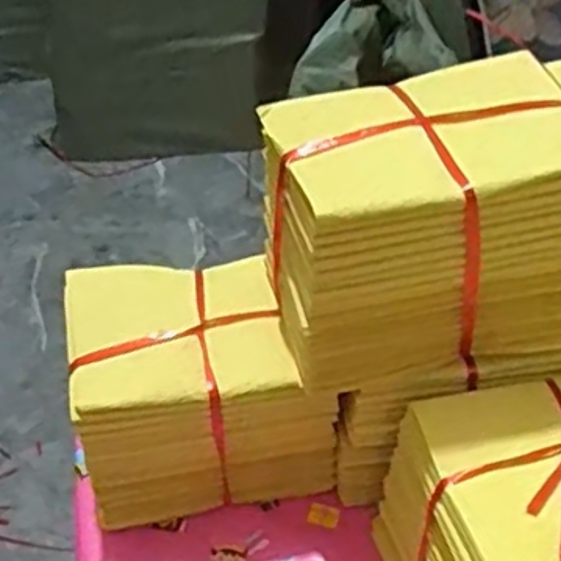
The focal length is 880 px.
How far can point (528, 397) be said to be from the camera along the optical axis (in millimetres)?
500

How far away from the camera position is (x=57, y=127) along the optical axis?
2.235 metres

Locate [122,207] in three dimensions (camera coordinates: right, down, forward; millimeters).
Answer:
(-360, -167, 1987)

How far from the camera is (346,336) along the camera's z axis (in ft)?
1.580

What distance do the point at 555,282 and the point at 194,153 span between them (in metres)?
1.729

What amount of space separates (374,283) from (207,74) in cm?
170.8

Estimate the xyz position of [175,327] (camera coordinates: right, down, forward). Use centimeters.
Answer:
(-6.5, 2.9, 54.3)

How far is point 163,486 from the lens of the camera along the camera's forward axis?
0.568 m

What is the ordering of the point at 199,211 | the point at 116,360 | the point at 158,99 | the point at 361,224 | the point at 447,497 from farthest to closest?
1. the point at 158,99
2. the point at 199,211
3. the point at 116,360
4. the point at 447,497
5. the point at 361,224

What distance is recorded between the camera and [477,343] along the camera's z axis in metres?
0.511

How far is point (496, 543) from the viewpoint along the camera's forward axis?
1.464 ft

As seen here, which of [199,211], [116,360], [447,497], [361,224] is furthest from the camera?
[199,211]

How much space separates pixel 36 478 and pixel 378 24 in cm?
103.3

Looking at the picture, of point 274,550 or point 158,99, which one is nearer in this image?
point 274,550

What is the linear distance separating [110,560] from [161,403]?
5.27 inches

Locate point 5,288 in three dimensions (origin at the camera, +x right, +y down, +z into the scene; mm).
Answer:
(-598, 17, 1871)

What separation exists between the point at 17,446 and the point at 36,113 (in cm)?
101.5

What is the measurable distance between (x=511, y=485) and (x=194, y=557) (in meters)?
0.222

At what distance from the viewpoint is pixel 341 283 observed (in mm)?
453

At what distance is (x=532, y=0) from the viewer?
3.691 ft

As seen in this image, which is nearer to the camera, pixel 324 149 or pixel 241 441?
pixel 324 149

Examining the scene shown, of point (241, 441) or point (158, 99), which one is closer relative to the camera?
point (241, 441)

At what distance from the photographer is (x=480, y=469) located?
47.7 centimetres
